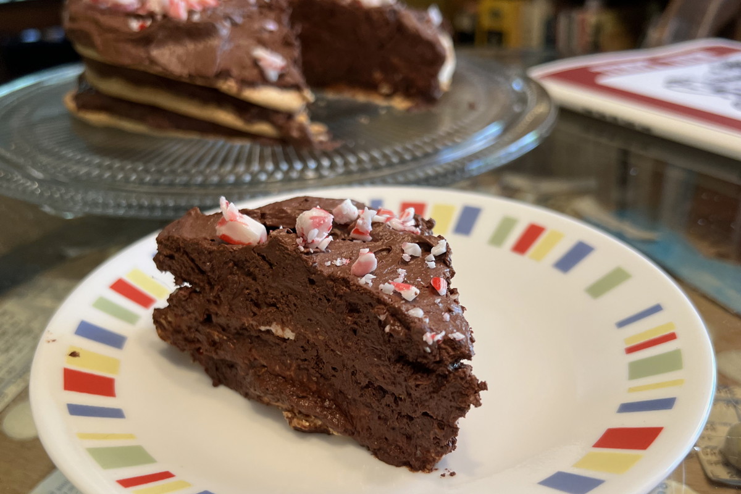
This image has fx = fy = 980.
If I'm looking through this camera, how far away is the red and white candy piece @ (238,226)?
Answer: The camera is 10 inches from the red and white candy piece @ (238,226).
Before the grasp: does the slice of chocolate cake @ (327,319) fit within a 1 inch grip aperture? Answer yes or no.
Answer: No
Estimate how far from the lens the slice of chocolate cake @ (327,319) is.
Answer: Somewhere near 10 inches.
